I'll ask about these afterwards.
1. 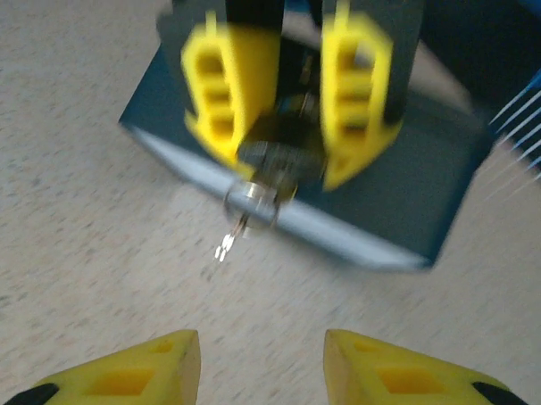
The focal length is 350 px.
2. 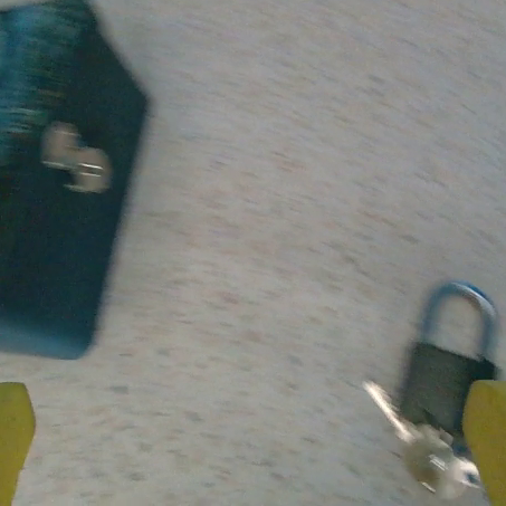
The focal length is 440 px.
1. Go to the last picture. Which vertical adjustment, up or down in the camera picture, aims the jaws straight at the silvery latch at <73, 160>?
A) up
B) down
A)
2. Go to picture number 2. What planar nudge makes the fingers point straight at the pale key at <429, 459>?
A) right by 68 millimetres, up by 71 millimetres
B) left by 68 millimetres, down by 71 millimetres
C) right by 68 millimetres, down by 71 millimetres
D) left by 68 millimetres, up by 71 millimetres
C)
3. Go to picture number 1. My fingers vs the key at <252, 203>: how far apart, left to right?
left by 3 millimetres
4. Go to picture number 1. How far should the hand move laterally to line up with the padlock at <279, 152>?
right by 6 millimetres
